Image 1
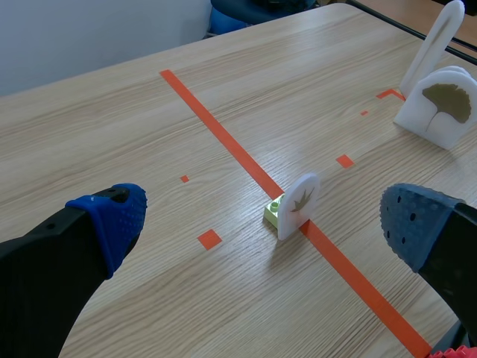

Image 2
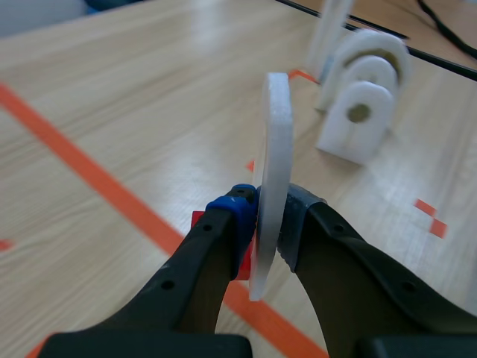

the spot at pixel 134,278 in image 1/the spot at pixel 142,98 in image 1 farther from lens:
The spot at pixel 142,98 in image 1.
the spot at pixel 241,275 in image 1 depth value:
0.300 m.
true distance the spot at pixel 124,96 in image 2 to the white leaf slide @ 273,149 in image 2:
0.293 m.
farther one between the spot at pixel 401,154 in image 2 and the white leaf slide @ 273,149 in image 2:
The spot at pixel 401,154 in image 2.
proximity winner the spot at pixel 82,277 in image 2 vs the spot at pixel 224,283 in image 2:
The spot at pixel 224,283 in image 2.
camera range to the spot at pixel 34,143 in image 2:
0.280 m.
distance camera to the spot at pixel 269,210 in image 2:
0.121 m.
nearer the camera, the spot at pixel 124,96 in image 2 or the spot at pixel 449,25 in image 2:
The spot at pixel 124,96 in image 2.
